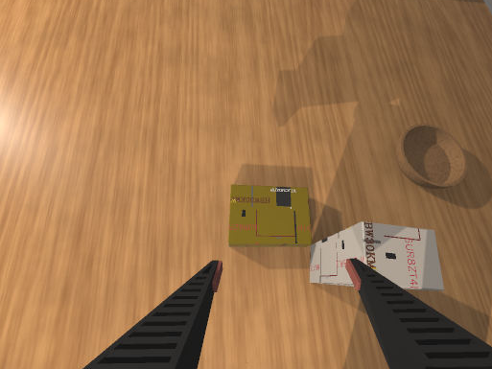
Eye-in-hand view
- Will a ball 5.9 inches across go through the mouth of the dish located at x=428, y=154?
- No
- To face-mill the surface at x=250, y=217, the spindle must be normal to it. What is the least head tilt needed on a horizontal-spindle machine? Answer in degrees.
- Around 90 deg
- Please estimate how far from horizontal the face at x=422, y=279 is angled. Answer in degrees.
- Around 0 deg
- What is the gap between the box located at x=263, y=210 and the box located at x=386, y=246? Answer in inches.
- Around 0.2 inches
